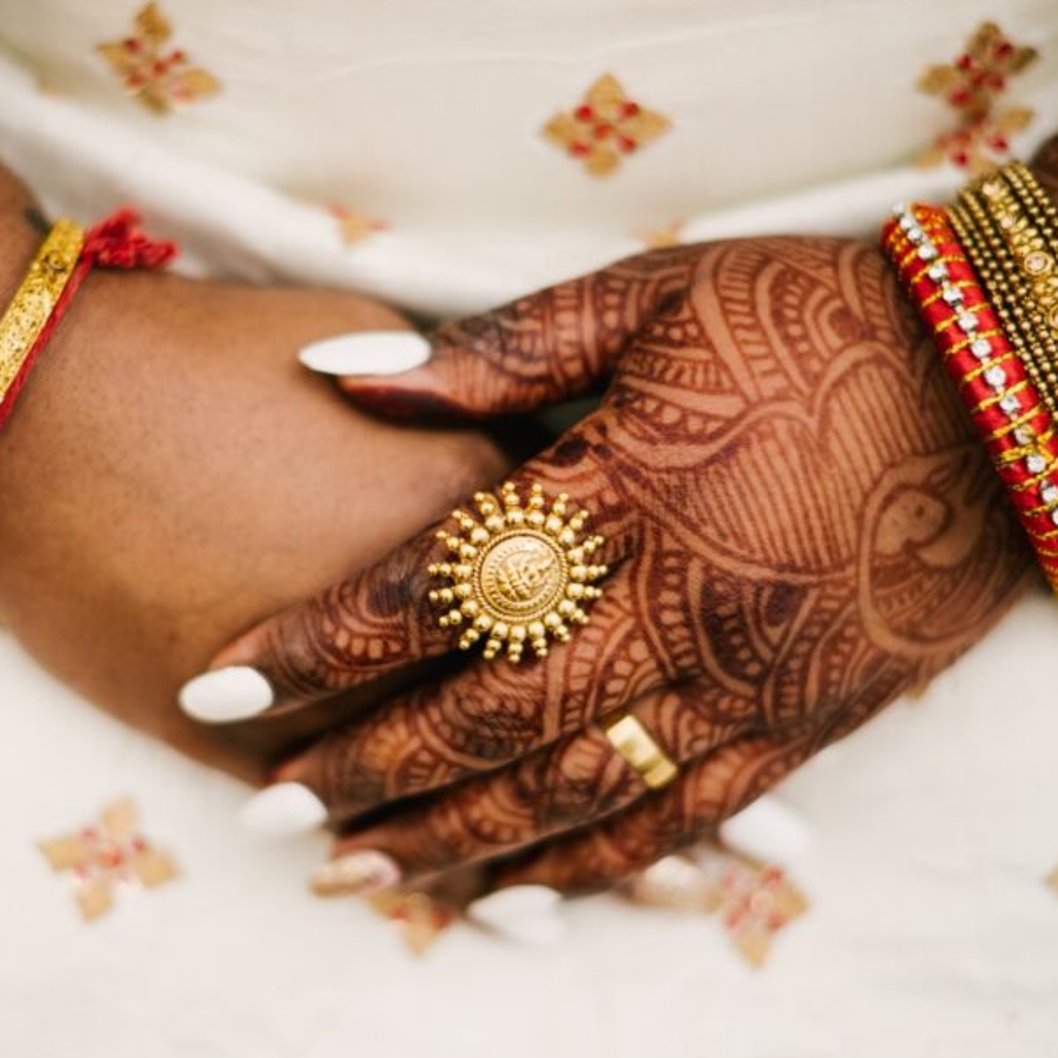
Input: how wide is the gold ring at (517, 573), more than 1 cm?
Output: Yes
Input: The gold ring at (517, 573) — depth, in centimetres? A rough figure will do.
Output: 23 cm
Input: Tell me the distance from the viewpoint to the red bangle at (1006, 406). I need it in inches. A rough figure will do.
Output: 9 in
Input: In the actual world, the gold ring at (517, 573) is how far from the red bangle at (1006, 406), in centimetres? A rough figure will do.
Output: 8 cm
